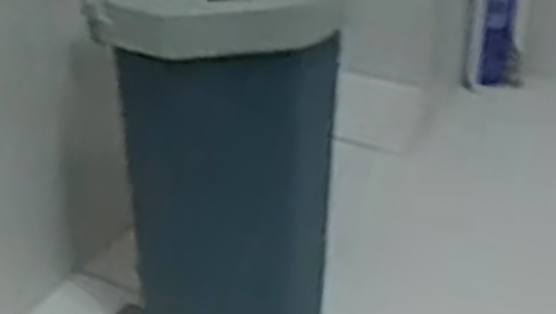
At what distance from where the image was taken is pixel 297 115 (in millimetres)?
1058

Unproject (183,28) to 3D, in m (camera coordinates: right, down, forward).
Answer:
(-0.090, -0.124, 1.013)

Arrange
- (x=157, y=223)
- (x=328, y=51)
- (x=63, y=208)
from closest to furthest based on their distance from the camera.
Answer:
(x=328, y=51) < (x=157, y=223) < (x=63, y=208)

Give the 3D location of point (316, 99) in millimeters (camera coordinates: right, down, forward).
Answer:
(37, -56, 1050)

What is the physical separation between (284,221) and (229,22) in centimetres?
25.6

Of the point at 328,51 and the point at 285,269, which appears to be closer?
the point at 328,51

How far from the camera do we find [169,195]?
113.6 centimetres

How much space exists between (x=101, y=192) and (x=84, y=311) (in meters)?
0.20

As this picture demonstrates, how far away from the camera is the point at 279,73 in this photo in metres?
1.01

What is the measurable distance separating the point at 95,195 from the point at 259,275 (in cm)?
22.4

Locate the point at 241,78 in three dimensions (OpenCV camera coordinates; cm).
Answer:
(-3.5, -7.5, 101.8)

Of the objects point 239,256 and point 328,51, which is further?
point 239,256

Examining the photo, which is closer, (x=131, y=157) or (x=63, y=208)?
(x=131, y=157)

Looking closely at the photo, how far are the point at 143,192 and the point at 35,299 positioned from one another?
0.31 m

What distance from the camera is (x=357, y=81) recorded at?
1.75 meters

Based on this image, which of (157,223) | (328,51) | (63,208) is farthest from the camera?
(63,208)

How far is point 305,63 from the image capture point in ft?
3.33

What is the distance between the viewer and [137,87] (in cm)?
104.4

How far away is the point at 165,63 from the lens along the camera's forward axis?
3.343 ft

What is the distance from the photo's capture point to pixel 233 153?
43.02 inches

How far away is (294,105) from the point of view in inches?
41.32

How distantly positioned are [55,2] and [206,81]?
331 millimetres

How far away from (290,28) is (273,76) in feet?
0.17
